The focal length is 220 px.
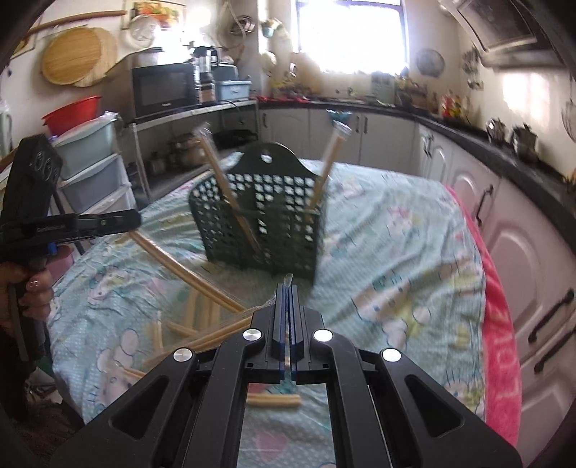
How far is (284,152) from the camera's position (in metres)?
0.273

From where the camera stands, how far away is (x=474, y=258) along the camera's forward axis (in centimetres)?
28.4

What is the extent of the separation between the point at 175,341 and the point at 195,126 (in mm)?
1725

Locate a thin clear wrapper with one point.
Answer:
(287, 279)

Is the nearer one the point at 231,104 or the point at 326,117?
the point at 231,104

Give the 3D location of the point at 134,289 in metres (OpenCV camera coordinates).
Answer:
(-0.236, 0.082, 0.277)

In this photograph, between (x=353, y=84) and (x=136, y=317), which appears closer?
(x=136, y=317)

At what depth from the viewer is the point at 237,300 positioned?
0.267 m

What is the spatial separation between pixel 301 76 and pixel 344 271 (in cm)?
217.7

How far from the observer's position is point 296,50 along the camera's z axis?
1.653 m

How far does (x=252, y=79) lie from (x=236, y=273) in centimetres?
206.2

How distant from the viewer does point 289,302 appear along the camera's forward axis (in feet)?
0.339

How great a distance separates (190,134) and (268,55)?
4.085 ft

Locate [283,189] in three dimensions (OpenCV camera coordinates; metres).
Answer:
(-0.003, -0.066, 0.301)

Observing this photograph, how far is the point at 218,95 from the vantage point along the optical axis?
1210 millimetres

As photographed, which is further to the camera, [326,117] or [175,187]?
[326,117]

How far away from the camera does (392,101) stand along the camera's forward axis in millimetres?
1600

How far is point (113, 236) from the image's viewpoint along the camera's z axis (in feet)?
1.297
